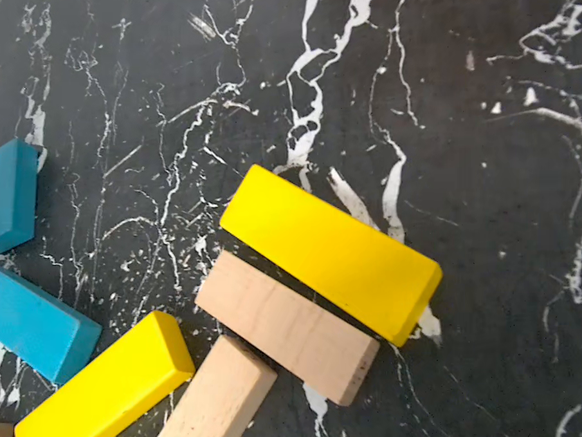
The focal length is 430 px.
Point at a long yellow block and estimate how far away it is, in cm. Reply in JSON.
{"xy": [145, 366], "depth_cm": 18.6}
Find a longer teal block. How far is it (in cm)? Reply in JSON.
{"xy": [20, 315], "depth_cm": 22.4}
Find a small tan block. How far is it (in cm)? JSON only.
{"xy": [230, 385], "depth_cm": 16.8}
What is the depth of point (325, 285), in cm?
16.2
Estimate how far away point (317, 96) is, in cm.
20.5
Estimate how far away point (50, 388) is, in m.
0.224
